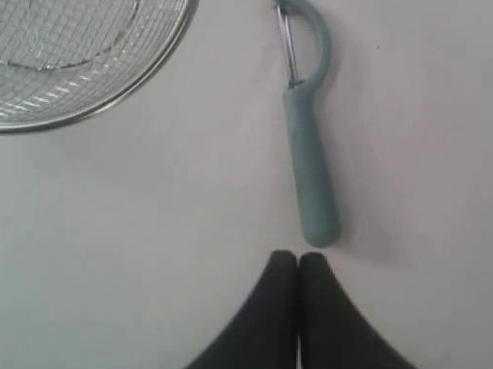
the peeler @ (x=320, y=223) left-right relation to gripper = right
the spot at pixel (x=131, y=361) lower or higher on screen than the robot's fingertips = lower
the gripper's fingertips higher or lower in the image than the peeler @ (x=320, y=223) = lower
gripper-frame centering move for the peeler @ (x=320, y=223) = right 2 centimeters, down 6 centimeters
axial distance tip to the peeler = 15 centimeters
